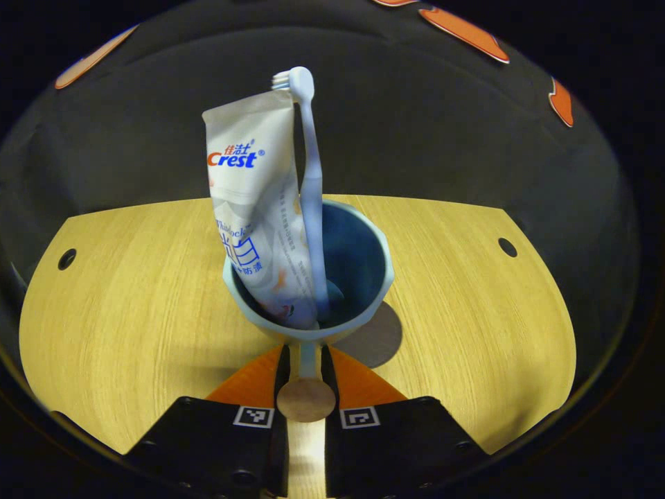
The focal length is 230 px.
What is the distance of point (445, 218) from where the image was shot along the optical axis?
36.6 centimetres

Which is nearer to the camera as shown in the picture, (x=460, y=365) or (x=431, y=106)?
(x=460, y=365)

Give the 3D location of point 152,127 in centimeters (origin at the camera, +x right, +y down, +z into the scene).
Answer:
(-23.4, -19.5, 17.9)

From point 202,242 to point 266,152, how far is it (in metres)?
0.23

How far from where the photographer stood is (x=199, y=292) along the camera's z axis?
0.21 meters

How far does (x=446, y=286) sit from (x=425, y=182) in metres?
0.22

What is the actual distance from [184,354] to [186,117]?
1.047ft

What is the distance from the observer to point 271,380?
87 millimetres

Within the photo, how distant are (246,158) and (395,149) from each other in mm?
297

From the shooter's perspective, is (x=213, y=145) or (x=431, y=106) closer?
(x=213, y=145)

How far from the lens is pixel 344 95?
21.4cm

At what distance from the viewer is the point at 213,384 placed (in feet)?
0.48

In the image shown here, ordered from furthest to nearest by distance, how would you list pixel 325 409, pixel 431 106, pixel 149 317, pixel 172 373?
pixel 431 106 → pixel 149 317 → pixel 172 373 → pixel 325 409

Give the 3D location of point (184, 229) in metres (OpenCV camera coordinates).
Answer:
(-0.208, -0.035, 0.262)

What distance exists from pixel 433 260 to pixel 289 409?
0.922 ft

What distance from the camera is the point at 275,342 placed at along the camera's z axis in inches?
7.42

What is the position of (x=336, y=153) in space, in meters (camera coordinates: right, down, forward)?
(0.010, -0.158, 0.296)

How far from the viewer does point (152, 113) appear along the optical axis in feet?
0.52

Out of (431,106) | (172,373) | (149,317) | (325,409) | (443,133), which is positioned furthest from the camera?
(443,133)

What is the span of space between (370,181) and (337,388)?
342mm

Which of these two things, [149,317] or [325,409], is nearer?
[325,409]

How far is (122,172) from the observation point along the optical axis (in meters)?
0.22

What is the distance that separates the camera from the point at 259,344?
184 mm
